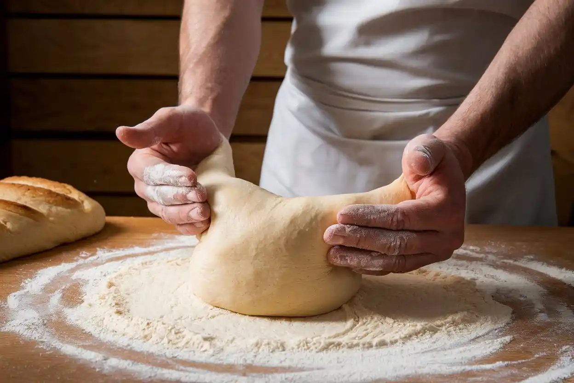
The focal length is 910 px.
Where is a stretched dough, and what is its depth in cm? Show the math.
Location: (271, 245)
Opposite edges: (199, 236), (359, 274)
Size in the image = √((359 - 199)² + (274 - 236)²) = 164 px
Real size ≈ 18.0 cm
Distance from the camera = focal length × real size / size in the image = 910 × 18.0 / 164 = 99.9 cm
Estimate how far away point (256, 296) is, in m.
0.984
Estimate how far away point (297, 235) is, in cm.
98.9
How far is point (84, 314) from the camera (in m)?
0.995
